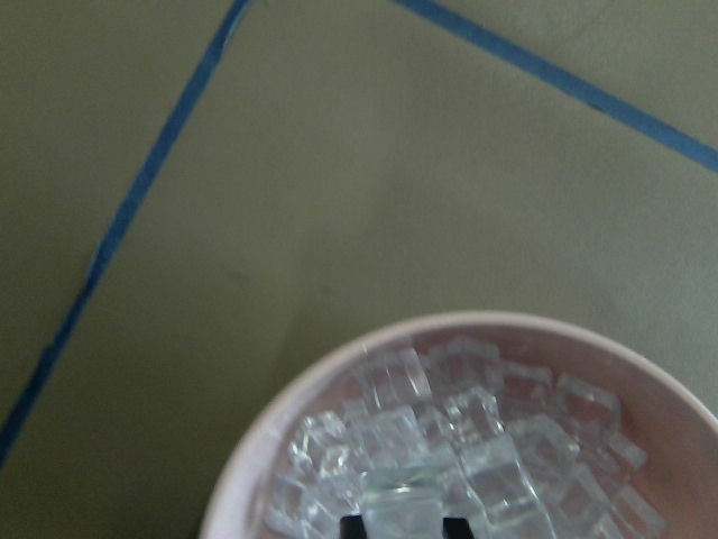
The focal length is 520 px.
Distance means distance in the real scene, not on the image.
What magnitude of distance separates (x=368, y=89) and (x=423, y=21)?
0.153 feet

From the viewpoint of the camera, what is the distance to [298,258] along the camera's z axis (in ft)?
0.921

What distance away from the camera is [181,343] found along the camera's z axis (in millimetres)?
283

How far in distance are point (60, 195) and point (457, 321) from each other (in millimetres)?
235

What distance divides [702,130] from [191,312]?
28.9 cm

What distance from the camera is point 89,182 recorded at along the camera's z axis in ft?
0.941

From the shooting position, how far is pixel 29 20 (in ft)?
0.949

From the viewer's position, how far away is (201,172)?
0.284 meters

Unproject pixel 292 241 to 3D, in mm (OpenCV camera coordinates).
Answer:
(-37, -14, 281)

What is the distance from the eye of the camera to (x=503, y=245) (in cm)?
27.5

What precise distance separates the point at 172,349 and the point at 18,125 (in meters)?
0.153

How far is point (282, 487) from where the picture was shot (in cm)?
22.7

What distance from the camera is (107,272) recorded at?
0.285 meters

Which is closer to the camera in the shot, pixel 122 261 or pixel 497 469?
pixel 497 469

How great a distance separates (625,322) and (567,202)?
0.229ft

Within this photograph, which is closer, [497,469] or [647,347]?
[497,469]

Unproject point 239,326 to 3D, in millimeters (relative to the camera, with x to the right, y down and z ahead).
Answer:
(-65, 32, 282)

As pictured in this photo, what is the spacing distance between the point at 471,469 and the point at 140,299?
192 millimetres

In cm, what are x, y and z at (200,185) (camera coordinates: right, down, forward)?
(-8.7, -4.5, 28.4)

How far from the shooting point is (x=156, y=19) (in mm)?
286
